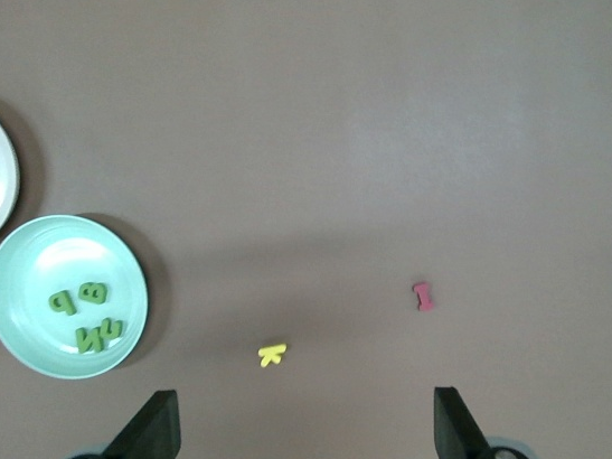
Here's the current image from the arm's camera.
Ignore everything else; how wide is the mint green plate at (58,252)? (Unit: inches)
Somewhere near 7.8 inches.
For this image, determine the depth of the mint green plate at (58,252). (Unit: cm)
I'd estimate 52.2 centimetres.
